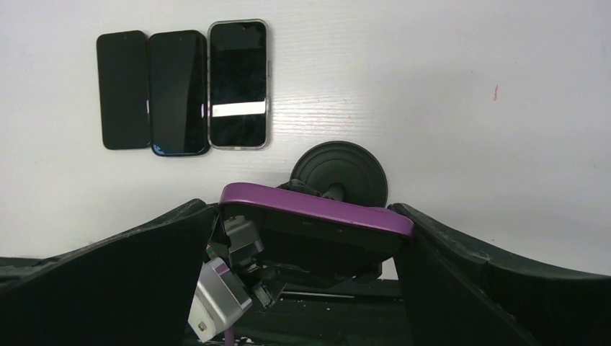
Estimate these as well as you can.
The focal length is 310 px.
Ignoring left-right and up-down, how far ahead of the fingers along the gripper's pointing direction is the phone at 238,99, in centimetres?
22 cm.
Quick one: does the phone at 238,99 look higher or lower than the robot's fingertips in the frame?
Higher.
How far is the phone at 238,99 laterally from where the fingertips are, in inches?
Left: 3 in.
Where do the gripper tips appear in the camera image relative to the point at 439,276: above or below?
Above.
